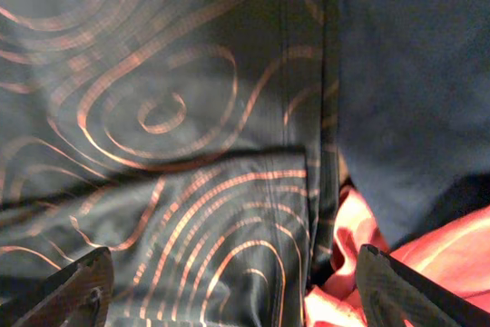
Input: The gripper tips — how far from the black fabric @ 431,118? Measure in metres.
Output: 0.116 metres from the fingertips.
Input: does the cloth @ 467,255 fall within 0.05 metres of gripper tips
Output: no
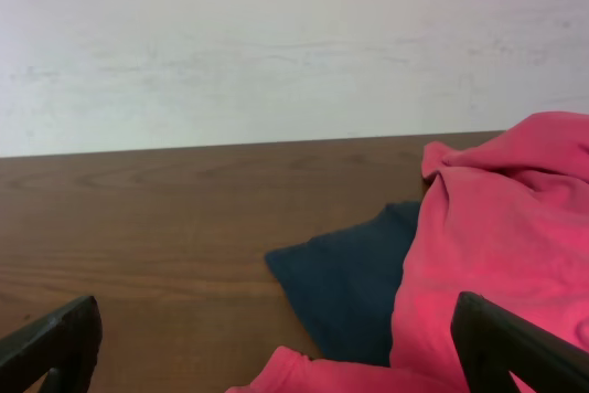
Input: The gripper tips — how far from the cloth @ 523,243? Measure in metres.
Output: 0.252 metres from the fingertips.
